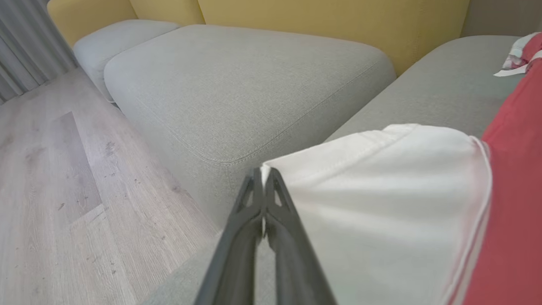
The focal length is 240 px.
The spot at pixel [383, 83] is farther from the camera than the spot at pixel [378, 101] by 16.3 cm.
Going straight from the spot at pixel [291, 32] to the spot at pixel [294, 0] covers 10.4 cm.
Seen from the camera, the spot at pixel [294, 0] lies at a depth of 78.7 cm.
From where the picture was taken, the spot at pixel [138, 48] is about 103.3 cm away.
The camera sees the spot at pixel [196, 46] at a depth of 84.5 cm.
The depth at the spot at pixel [291, 32] is 86.9 cm.
The straight-line distance between the spot at pixel [378, 101] and the spot at pixel [196, 46] is 67.7 cm.
